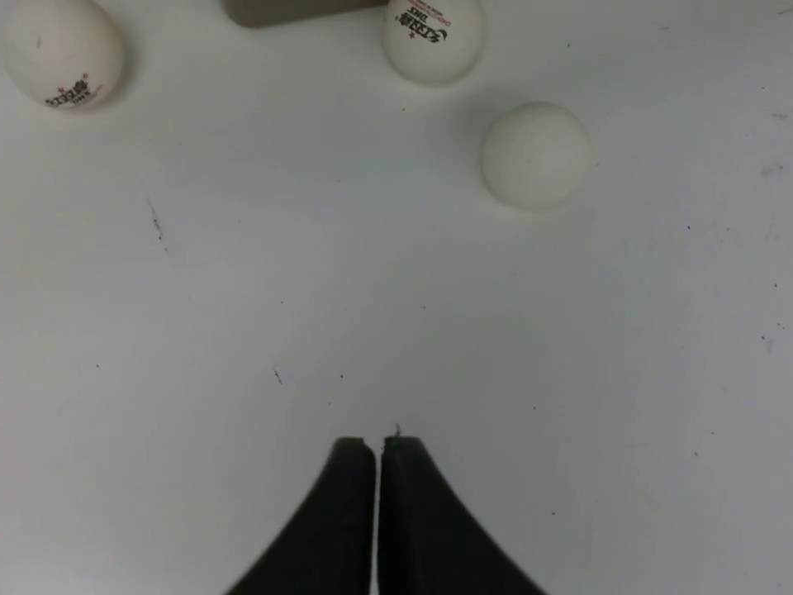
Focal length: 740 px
Prompt: please estimate depth for the plain ball
(a) 18 cm
(b) 27 cm
Response: b

Prompt: Does the plain ball stretch wider than 5.2 cm?
(a) Yes
(b) No
Response: b

